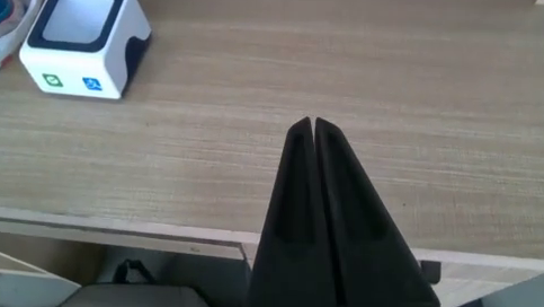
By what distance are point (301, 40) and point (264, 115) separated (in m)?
0.125

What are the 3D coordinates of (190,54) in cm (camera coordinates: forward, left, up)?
(44.0, 9.6, 11.8)

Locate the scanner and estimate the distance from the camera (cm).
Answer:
(83, 42), 39.0 cm

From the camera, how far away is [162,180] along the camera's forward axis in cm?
35.5

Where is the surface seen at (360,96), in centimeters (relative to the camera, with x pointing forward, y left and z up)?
(40.5, -9.9, 6.3)

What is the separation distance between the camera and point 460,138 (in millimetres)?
378

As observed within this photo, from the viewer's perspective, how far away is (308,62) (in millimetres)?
432

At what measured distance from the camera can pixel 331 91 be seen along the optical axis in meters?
0.409

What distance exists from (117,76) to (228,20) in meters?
0.157

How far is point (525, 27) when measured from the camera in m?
0.460

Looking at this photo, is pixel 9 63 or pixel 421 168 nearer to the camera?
pixel 421 168

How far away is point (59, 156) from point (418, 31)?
1.433ft

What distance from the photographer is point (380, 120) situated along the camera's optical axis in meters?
0.389

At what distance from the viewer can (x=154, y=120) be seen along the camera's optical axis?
1.283 feet

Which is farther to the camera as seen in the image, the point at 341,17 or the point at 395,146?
the point at 341,17

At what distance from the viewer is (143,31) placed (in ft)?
1.471

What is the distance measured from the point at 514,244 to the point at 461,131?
0.121m
